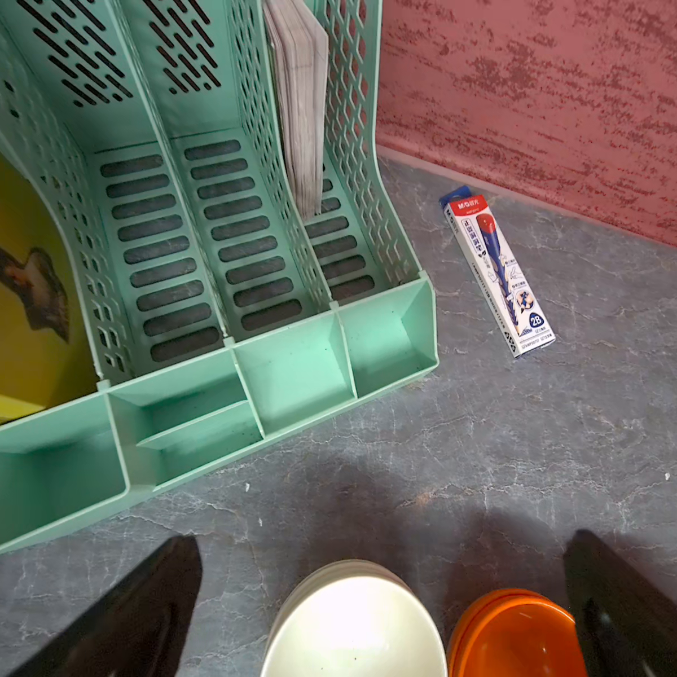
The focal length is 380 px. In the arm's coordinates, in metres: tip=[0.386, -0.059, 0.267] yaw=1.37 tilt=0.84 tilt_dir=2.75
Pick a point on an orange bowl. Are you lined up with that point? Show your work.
Orange bowl: at (514, 638)
Going straight down, the gripper lands at: (321, 504)
Gap right in the image ≈ 0.148 m
Gap up in the image ≈ -0.088 m
Image right, in the arm's axes = (cos(yaw), sin(yaw)) = (cos(1.37), sin(1.37)) = (0.199, 0.980)
Image up, in the arm's axes = (-sin(yaw), cos(yaw)) = (-0.980, 0.199)
Move = gap right · image right + gap up · image up = 0.148 · (0.199, 0.980) + (-0.088) · (-0.980, 0.199) = (0.116, 0.128) m
Goal = tip + move = (0.386, -0.059) + (0.116, 0.128) = (0.502, 0.069) m
Distance to move = √(0.116² + 0.128²) = 0.173 m
Lined up (within 0.02 m)? 0.173 ≥ 0.02, so no
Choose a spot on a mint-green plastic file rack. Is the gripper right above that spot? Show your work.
Mint-green plastic file rack: at (258, 318)
Going straight down, the gripper lands at: (321, 504)
Gap right in the image ≈ -0.068 m
Gap up in the image ≈ 0.155 m
Image right, in the arm's axes = (cos(yaw), sin(yaw)) = (cos(1.37), sin(1.37)) = (0.199, 0.980)
Image up, in the arm's axes = (-sin(yaw), cos(yaw)) = (-0.980, 0.199)
Move = gap right · image right + gap up · image up = -0.068 · (0.199, 0.980) + 0.155 · (-0.980, 0.199) = (-0.165, -0.036) m
Goal = tip + move = (0.386, -0.059) + (-0.165, -0.036) = (0.221, -0.095) m
Distance to move = √((-0.165)² + (-0.036)²) = 0.169 m
Lined up (within 0.02 m)? 0.169 ≥ 0.02, so no
